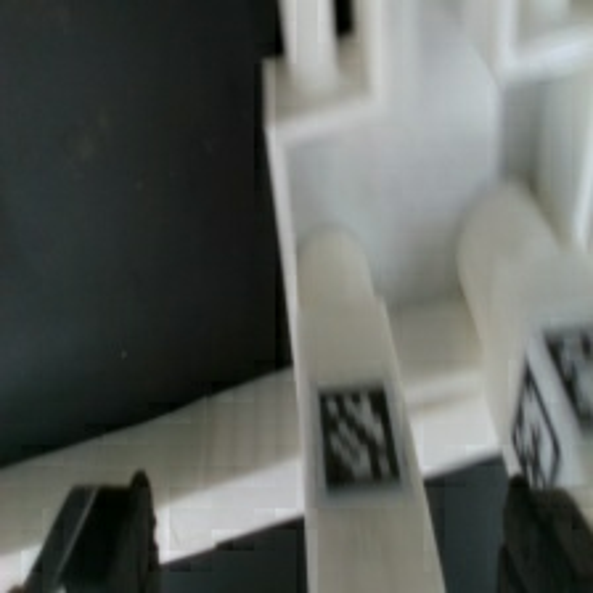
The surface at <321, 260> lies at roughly 16.3cm from the camera.
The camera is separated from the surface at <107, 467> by 19.0cm.
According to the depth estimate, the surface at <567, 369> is 12.1cm from the camera.
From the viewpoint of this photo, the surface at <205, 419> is 19.2cm away.
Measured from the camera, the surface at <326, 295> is 15.4cm away.
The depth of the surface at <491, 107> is 15.6cm.
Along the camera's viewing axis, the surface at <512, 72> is 12.4cm out.
